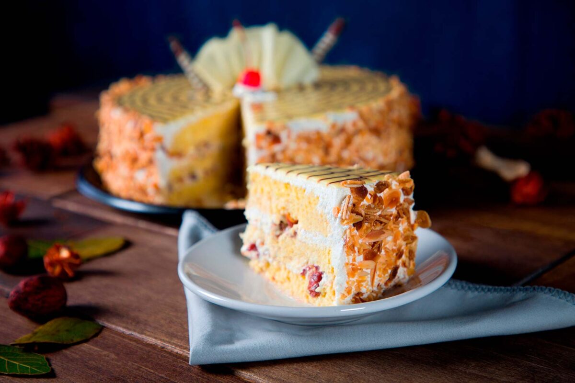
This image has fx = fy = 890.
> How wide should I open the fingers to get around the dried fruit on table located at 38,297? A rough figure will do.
3 cm.
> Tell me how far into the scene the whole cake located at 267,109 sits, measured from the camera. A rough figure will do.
71 cm.
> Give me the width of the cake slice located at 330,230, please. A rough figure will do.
8 cm.
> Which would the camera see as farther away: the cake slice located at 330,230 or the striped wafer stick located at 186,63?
The striped wafer stick.
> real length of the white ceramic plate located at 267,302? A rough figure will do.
15 cm.
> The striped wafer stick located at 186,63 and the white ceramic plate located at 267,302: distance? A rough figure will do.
35 cm.
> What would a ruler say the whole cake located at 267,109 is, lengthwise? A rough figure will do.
26 cm.
